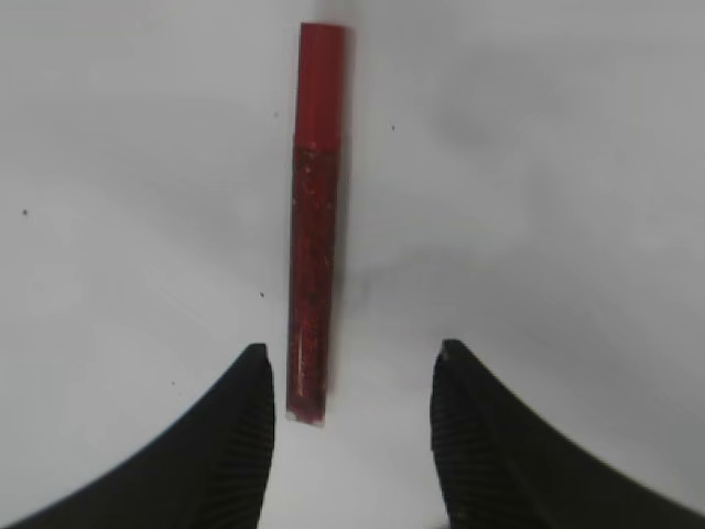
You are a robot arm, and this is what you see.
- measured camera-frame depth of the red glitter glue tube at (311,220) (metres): 0.162
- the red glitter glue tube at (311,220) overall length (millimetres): 129
